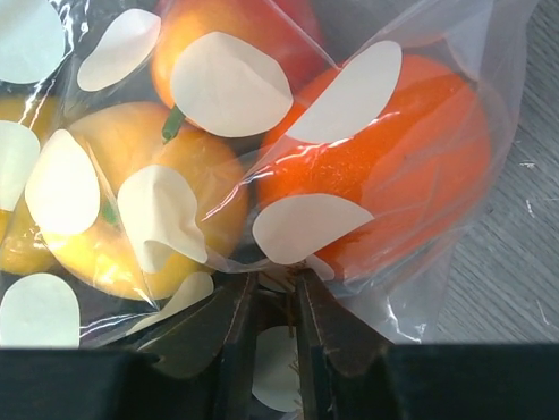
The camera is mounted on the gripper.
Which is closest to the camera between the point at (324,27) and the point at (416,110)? The nearer one is the point at (416,110).
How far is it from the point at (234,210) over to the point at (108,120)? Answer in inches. Looks like 1.6 inches.
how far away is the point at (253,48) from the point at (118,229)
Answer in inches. About 2.3 inches, straight-line.
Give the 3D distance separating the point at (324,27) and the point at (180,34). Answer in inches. Just about 3.4 inches.
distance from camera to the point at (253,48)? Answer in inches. It's about 4.5 inches away.
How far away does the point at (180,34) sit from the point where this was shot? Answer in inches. The camera is 4.6 inches from the point at (180,34).
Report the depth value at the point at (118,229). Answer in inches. 4.5 inches, roughly.
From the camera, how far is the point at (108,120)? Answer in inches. 4.6 inches from the camera.
